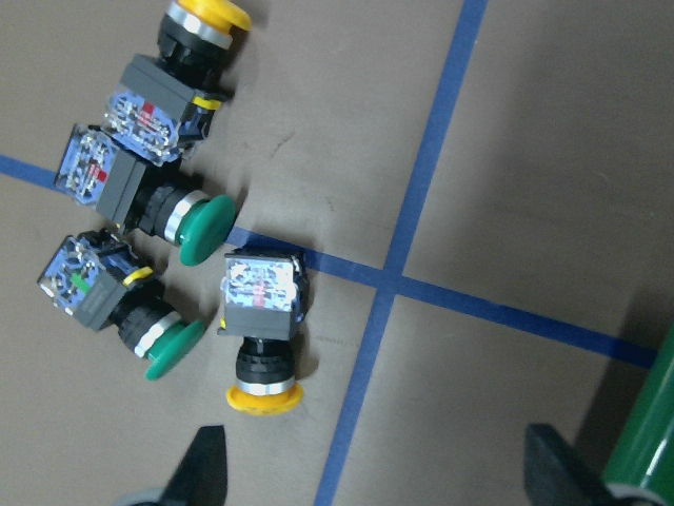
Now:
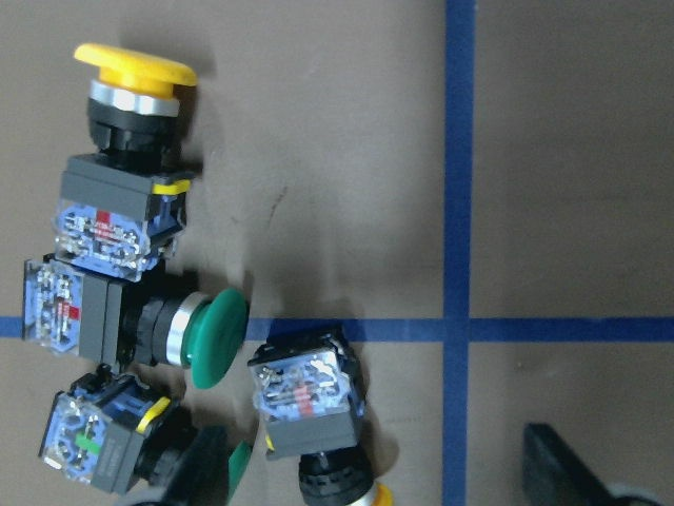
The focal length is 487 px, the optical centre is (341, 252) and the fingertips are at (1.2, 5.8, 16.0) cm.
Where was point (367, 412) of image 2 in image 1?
[303, 326]
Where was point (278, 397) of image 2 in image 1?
[240, 287]
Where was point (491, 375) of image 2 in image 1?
[405, 324]
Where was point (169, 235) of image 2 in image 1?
[191, 140]
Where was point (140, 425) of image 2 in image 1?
[126, 280]
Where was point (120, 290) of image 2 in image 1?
[144, 169]
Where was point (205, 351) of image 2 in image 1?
[196, 237]
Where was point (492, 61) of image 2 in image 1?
[476, 84]
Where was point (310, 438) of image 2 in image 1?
[255, 324]
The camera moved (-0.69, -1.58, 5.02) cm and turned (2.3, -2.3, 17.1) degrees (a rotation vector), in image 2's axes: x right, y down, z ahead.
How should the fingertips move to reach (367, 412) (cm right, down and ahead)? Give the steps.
Same point in image 1: (303, 326)
Lens distortion: small
Without the rotation = (303, 326) rotated by (-2.3, 2.3, -17.1) degrees = (349, 351)
Parallax in y = 351 - 412 = -61 px
Pixels from centre = 351 - 252 = 99 px
Depth = (focal length * move down - pixels from centre * move ahead) / parallax = (487 * (-1.58) - 99 * 5.02) / (-61) = (-769.46 - 496.98) / (-61) = -1266.44 / (-61) = 20.8 cm
Right of the camera = (x - centre x) * depth / focal length = (367 - 341) * 20.8 / 487 = 1.1 cm
Down from the camera = (y - centre y) * depth / focal length = (412 - 252) * 20.8 / 487 = 6.8 cm
From the fingertips = (right, down, depth) - fingertips = (1.1, 6.8, 20.8) - (1.2, 5.8, 16.0) = (-0.1, 1.0, 4.8) cm
If I closed now, would that point be between the fingertips? no
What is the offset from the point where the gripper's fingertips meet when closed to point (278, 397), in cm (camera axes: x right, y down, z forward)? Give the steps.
Same point in image 1: (240, 287)
Lens distortion: small
Without the rotation = (240, 287) rotated by (-2.3, 2.3, -17.1) degrees = (277, 331)
Parallax in y = 331 - 397 = -66 px
Pixels from centre = 331 - 252 = 79 px
Depth = (focal length * move down - pixels from centre * move ahead) / parallax = (487 * (-1.58) - 79 * 5.02) / (-66) = (-769.46 - 396.58) / (-66) = -1166.04 / (-66) = 17.7 cm
Right of the camera = (x - centre x) * depth / focal length = (278 - 341) * 17.7 / 487 = -2.3 cm
Down from the camera = (y - centre y) * depth / focal length = (397 - 252) * 17.7 / 487 = 5.3 cm
From the fingertips = (right, down, depth) - fingertips = (-2.3, 5.3, 17.7) - (1.2, 5.8, 16.0) = (-3.5, -0.5, 1.7) cm
If I closed now, would that point be between the fingertips? no
